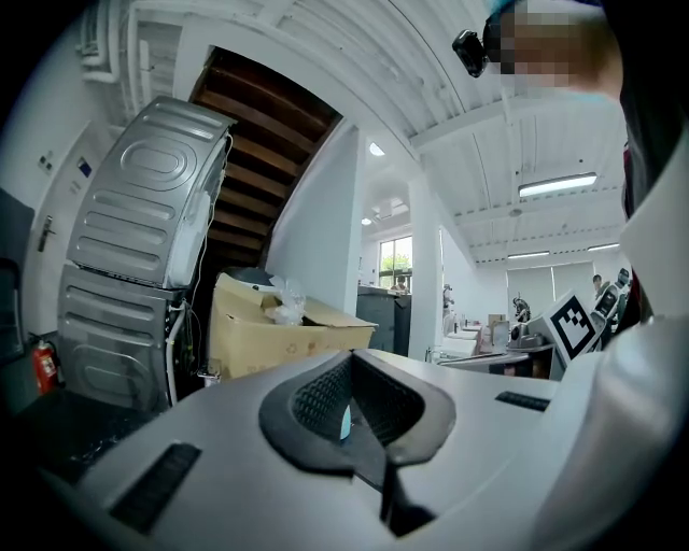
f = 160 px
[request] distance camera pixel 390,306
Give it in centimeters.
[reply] Roughly 140.0 centimeters.
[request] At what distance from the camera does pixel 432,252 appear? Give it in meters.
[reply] I'd say 1.424 meters.
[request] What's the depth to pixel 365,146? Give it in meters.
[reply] It's roughly 1.198 meters from the lens.
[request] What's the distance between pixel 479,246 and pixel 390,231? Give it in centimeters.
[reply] It's about 294.5 centimeters.
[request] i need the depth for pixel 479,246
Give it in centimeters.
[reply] 392.3 centimeters, roughly.
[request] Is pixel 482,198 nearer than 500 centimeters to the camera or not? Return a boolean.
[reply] True
